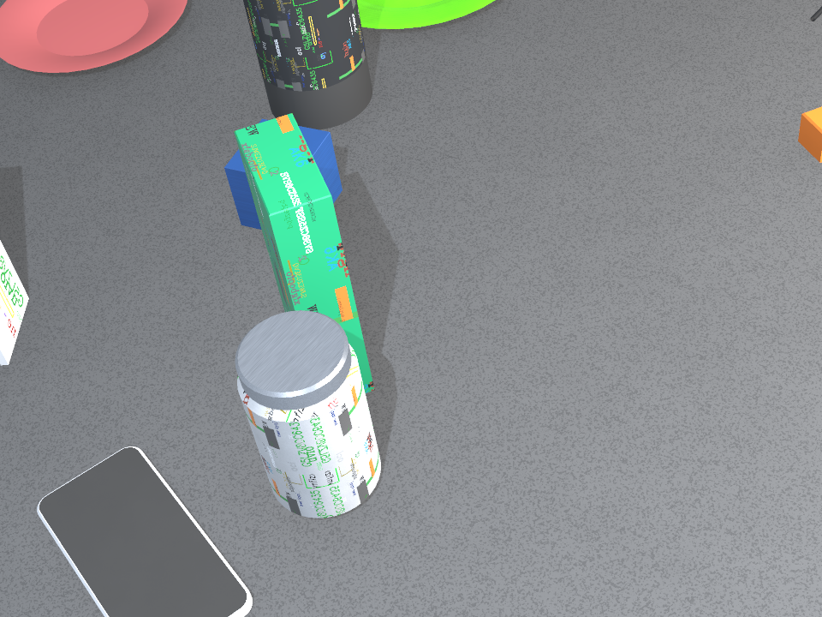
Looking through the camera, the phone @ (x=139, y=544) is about 77.3 cm away.
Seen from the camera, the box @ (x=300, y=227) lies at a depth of 72.6 cm.
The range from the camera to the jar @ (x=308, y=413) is 70.4 cm.
